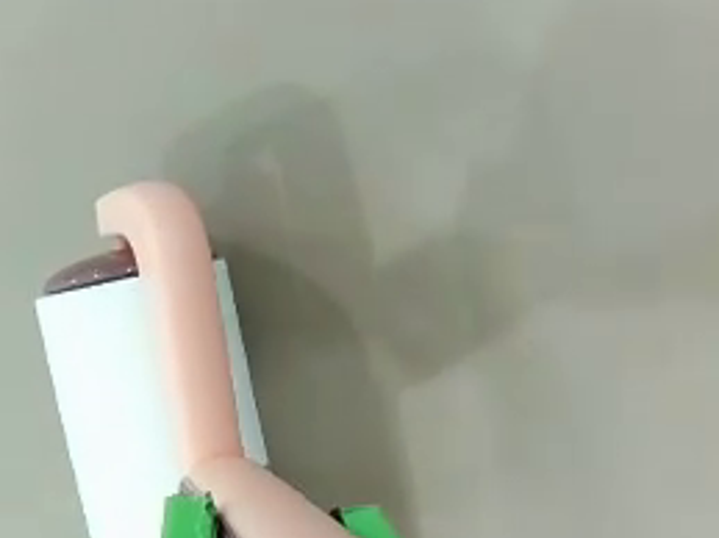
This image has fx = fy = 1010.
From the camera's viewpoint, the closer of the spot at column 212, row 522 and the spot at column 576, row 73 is the spot at column 212, row 522.
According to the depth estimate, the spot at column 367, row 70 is 226mm from the camera.
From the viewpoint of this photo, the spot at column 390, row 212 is 228mm away.
